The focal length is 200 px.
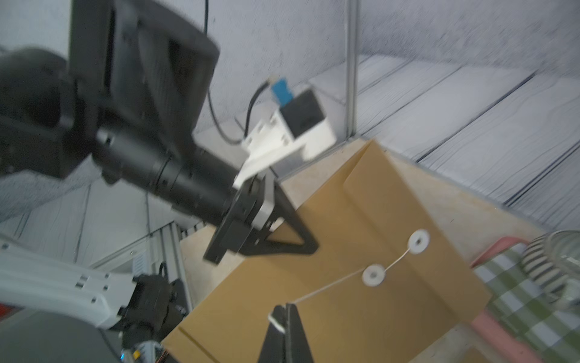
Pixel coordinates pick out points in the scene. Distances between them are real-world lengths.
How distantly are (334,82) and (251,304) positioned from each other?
669mm

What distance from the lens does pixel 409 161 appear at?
24.21 inches

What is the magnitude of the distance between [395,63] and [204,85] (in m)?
0.635

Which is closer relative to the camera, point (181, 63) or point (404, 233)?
point (181, 63)

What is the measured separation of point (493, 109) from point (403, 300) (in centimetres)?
47.4

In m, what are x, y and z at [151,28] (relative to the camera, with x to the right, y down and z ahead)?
(-0.068, -0.077, 0.103)

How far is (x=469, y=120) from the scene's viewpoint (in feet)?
1.579

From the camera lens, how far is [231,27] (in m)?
0.467

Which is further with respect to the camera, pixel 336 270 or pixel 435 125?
pixel 435 125

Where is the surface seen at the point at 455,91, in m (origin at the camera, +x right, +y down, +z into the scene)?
(0.406, -0.224, 0.485)

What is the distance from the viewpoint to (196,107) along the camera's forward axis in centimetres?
13.5

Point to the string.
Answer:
(328, 286)

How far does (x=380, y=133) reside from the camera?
68.9 centimetres

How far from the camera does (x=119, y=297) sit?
296mm

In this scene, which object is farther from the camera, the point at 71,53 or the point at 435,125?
the point at 435,125

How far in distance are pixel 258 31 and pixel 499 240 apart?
2.242 ft

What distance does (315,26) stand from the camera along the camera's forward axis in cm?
56.3

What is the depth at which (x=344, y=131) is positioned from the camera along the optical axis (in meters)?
0.783
